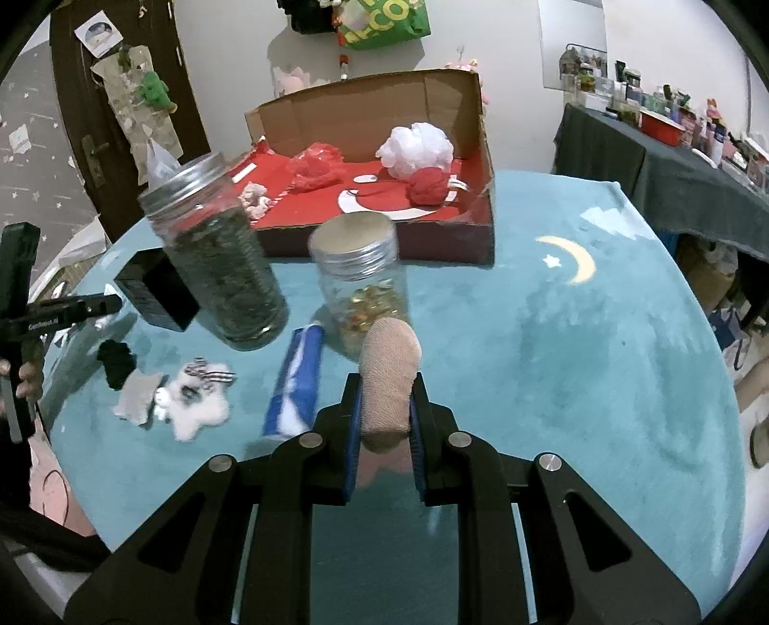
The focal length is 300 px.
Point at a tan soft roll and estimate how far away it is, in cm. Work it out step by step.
Pixel: (388, 375)
Edges: (361, 381), (411, 389)
Span in the image = √((411 - 361)² + (389 - 381)²) = 51 px
True span ≈ 1.8 cm
Distance from the camera = focal length · true span / span in the image = 300 · 1.8 / 51 = 10.6 cm
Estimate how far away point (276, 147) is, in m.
0.435
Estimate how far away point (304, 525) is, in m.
0.050
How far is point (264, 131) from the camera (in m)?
0.414
